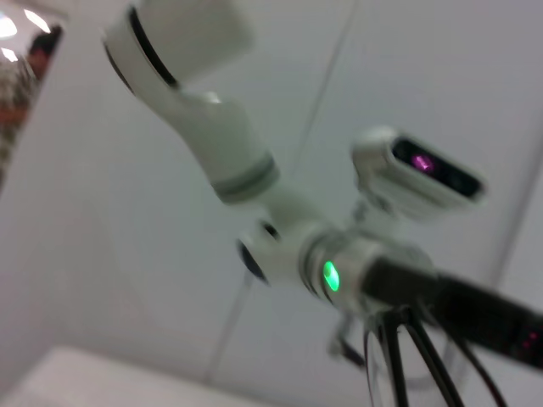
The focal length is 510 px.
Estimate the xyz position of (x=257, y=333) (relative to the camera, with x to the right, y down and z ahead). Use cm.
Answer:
(-2.9, 18.9, 75.3)

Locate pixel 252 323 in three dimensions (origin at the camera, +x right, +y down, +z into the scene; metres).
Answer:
(-0.036, 0.174, 0.751)

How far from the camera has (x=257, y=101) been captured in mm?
742

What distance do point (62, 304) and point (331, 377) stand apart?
0.40 m

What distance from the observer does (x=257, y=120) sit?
0.74 m

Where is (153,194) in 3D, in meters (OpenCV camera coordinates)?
(-0.174, -0.015, 0.728)

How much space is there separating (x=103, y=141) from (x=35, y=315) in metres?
0.26

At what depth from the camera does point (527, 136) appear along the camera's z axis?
2.630ft

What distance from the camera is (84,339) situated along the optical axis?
718 mm

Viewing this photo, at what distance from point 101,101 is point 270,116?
0.772ft

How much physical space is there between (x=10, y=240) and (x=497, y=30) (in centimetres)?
76.9

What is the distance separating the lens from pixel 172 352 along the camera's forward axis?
2.416ft

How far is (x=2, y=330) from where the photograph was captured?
70.3 centimetres

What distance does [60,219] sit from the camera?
0.71 meters

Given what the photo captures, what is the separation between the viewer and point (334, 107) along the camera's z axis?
2.487ft

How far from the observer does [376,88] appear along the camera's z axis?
0.77m

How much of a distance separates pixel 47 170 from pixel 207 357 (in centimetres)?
34.5

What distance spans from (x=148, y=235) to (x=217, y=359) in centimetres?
20.5
